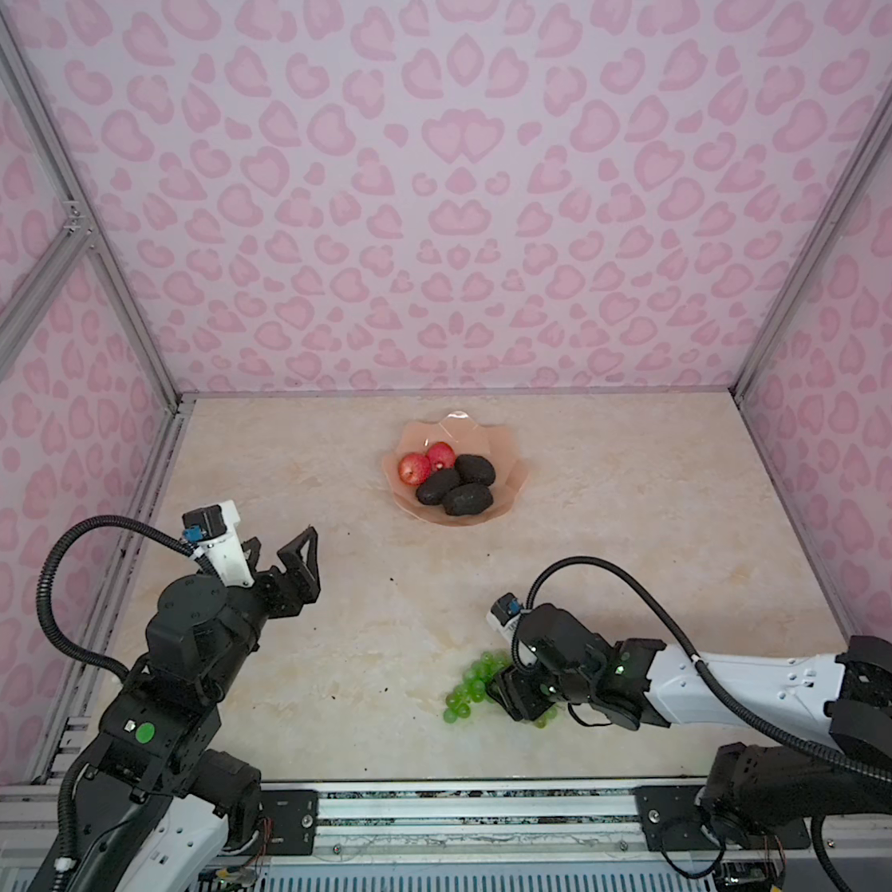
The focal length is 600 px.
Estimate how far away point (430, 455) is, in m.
1.07
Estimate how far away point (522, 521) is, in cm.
103.5
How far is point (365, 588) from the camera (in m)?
0.97
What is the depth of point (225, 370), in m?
1.23
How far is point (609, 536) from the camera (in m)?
1.02
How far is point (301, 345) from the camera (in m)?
1.18
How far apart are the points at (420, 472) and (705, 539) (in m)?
0.50
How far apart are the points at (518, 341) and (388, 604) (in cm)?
56.6
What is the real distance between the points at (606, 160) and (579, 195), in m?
0.06
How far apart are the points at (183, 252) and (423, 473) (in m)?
0.56
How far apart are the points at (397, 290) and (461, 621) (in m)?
0.59
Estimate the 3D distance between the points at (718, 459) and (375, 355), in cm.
69.0
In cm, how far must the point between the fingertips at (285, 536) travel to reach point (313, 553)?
5.6
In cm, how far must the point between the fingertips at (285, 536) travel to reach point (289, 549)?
9.6
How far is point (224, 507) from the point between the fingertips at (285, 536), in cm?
11.8
